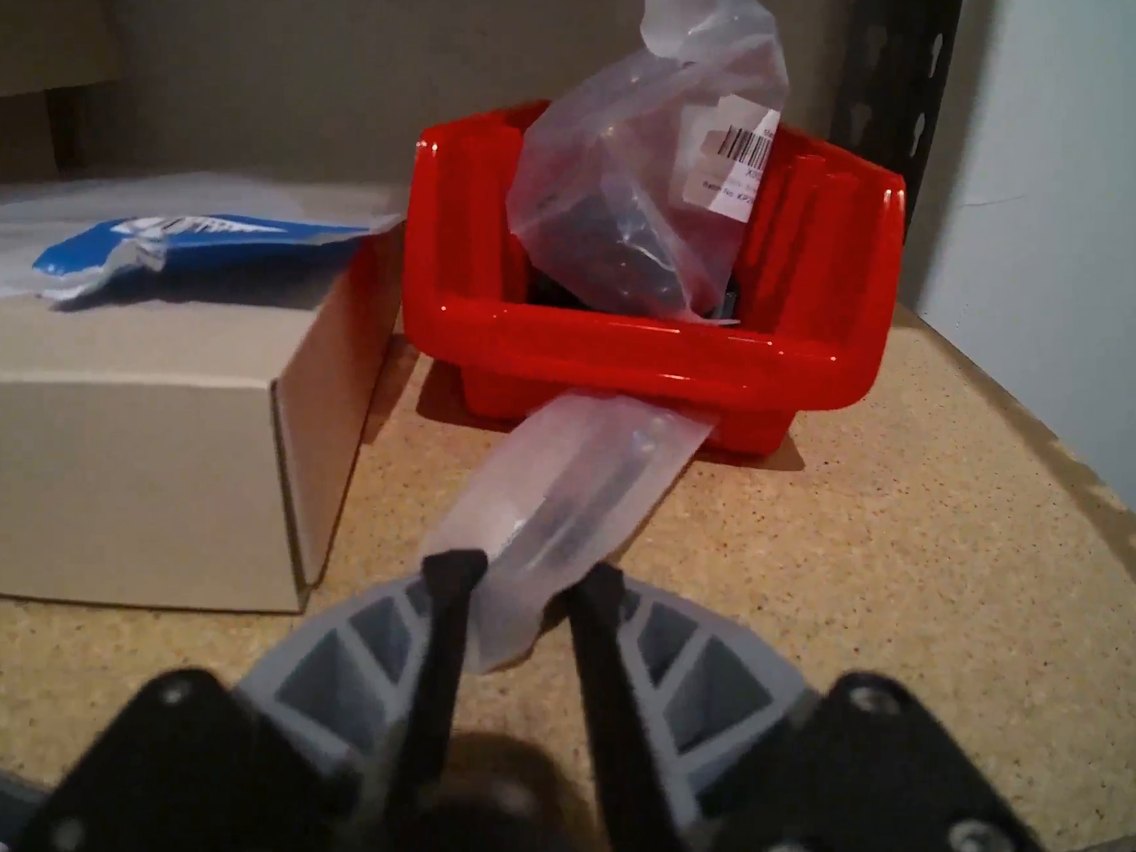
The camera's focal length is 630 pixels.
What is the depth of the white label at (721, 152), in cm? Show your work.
Actual size ≈ 2.9 cm
Edges: (705, 208), (738, 96)
Apparent size = √((738 - 705)² + (208 - 96)²) = 117 px
Depth = focal length × actual size / apparent size = 630 × 2.9 / 117 = 15.6 cm
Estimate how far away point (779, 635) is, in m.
0.113
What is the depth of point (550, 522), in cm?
12.4
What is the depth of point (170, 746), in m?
0.064
